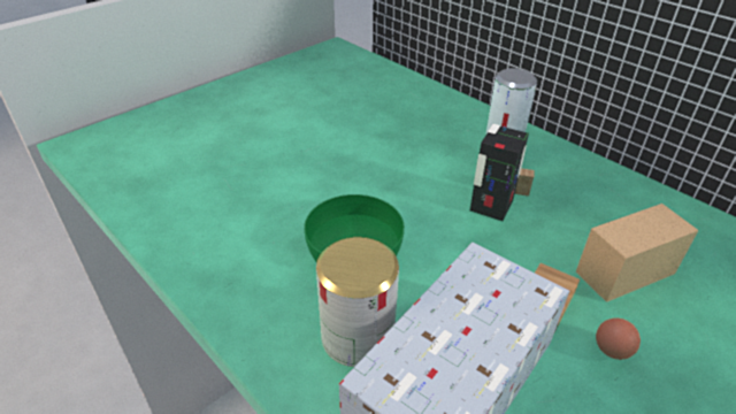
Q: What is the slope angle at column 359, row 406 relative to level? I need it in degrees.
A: 89 degrees
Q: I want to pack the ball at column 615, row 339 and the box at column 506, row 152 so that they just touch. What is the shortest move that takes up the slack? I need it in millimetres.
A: 187 mm
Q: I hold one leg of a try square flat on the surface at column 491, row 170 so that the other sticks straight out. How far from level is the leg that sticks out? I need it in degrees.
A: 0 degrees
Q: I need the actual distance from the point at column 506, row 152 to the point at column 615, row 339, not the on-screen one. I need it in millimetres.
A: 235 mm
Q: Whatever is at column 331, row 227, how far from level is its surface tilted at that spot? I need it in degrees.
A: 1 degree
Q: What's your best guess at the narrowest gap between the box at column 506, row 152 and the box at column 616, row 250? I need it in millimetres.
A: 110 mm
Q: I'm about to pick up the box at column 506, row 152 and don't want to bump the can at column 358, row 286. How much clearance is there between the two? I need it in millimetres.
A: 209 mm
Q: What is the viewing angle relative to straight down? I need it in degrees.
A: 50 degrees
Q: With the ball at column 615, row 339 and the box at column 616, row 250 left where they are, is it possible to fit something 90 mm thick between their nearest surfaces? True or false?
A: false
